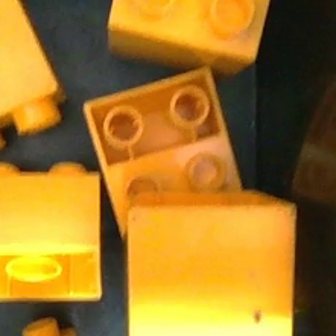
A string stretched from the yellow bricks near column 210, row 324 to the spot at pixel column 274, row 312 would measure 1.3 cm.
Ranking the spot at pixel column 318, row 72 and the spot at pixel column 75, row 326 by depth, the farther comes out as the spot at pixel column 75, row 326.
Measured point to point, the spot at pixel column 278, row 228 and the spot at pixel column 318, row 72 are 3.2 cm apart.
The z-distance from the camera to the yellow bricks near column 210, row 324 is 11.4 cm.
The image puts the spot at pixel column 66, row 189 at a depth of 13.4 cm.
